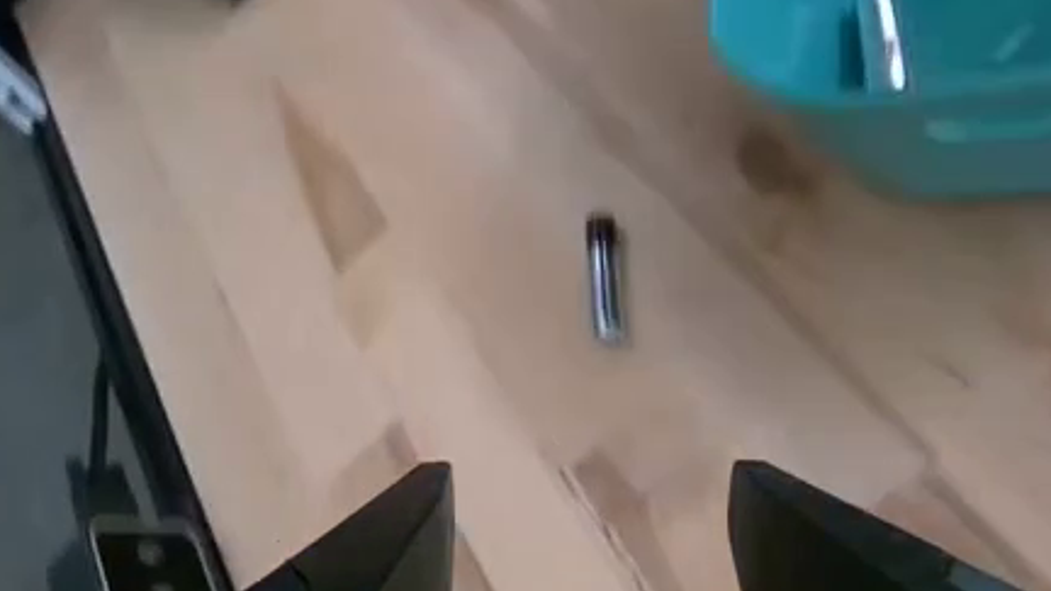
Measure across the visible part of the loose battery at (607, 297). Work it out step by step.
True size ≈ 4.5 cm
Edge pixels: (601, 214), (611, 345)
Size in the image = sqrt((611 - 601)^2 + (345 - 214)^2) = 131 px
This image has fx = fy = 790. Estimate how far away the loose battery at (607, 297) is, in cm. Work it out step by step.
Distance = focal length * true size / size in the image = 790 * 4.5 / 131 = 27.1 cm
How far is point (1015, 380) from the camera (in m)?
0.207
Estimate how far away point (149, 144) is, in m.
0.398
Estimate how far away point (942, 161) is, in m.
0.187
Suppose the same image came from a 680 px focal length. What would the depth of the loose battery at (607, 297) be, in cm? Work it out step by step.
Distance = focal length * true size / size in the image = 680 * 4.5 / 131 = 23.4 cm
